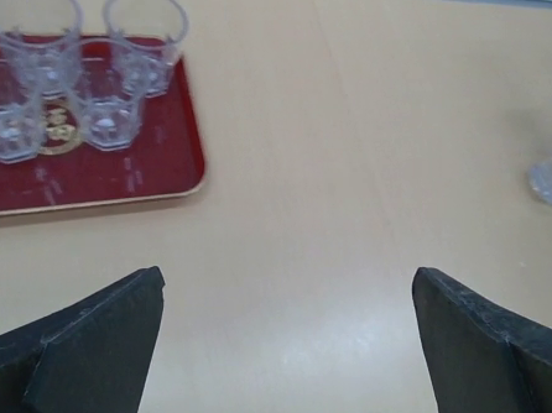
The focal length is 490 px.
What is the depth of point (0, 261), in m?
0.342
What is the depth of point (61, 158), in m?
0.386
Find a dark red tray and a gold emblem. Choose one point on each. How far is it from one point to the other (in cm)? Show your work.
Dark red tray: at (73, 174), depth ≈ 38.3 cm
Gold emblem: at (64, 137), depth ≈ 39.4 cm
Gap in the image plane ≈ 3.4 cm
Depth gap = 39.4 − 38.3 = 1.1 cm
Total distance = √(gap in the image plane² + depth gap²) = √(3.4² + 1.1²) = 3.6 cm
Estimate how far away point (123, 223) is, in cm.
38.1
